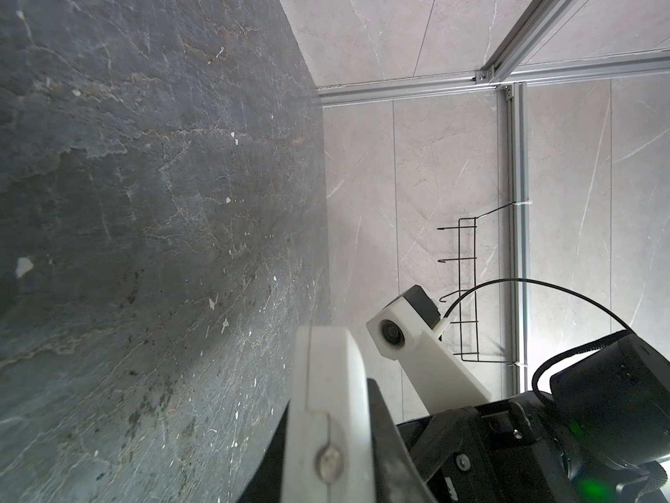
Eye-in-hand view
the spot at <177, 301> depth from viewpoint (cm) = 16.6
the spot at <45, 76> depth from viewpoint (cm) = 9.9
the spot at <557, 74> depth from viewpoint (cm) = 64.0
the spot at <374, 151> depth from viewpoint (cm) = 73.7
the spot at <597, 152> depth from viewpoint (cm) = 66.6
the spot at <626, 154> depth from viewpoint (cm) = 65.9
